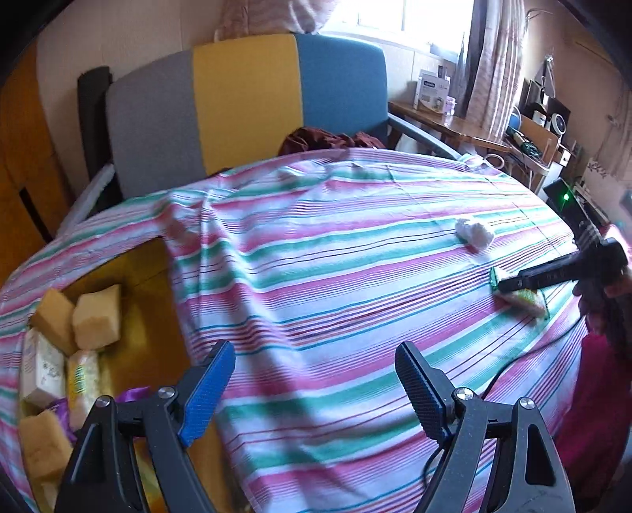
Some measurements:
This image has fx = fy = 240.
**Question:** Is pixel 174,157 nearer the camera than pixel 242,254 is?
**Answer:** no

**Question:** Measured from the camera, is pixel 303,226 farther than pixel 219,141?
**Answer:** no

**Question:** What depth does the camera see pixel 236,398 at in centimeters? A rough figure will do. Number only.
**Answer:** 18

**Question:** Estimate how far from the lens pixel 168,405 is. [centimeters] A rough figure will do. Number only.
**Answer:** 6

**Question:** Work out how far pixel 427,102 is from the camera's viewpoint. [centimeters] A rough figure will do. Number only.
**Answer:** 87

**Question:** What distance separates pixel 303,226 from pixel 242,254 in centimeters? A rough figure will do. Number only.
**Answer:** 9

**Question:** Tell me how far it is between pixel 236,398 and pixel 427,102. [centimeters] A rough figure will do. Number only.
**Answer:** 134

